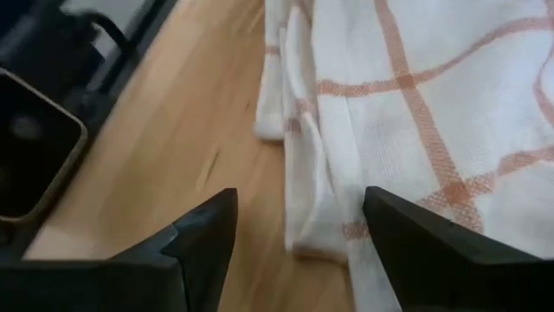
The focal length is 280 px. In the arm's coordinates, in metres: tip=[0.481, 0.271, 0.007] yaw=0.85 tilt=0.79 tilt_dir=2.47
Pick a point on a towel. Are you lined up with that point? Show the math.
Towel: at (407, 100)
Spot straight below the gripper: (302, 201)
Offset right in the image ≈ 0.046 m
Offset up in the image ≈ 0.042 m
Image right, in the arm's axes = (cos(yaw), sin(yaw)) = (cos(0.85), sin(0.85)) = (0.660, 0.751)
Image up, in the arm's axes = (-sin(yaw), cos(yaw)) = (-0.751, 0.660)
Move = offset right × image right + offset up × image up = 0.046 × (0.660, 0.751) + 0.042 × (-0.751, 0.660) = (-0.001, 0.062) m
Target = tip + move = (0.481, 0.271) + (-0.001, 0.062) = (0.480, 0.333) m
Distance to move = √((-0.001)² + 0.062²) = 0.062 m
Lined up (within 0.02 m)? 0.062 ≥ 0.02, so no
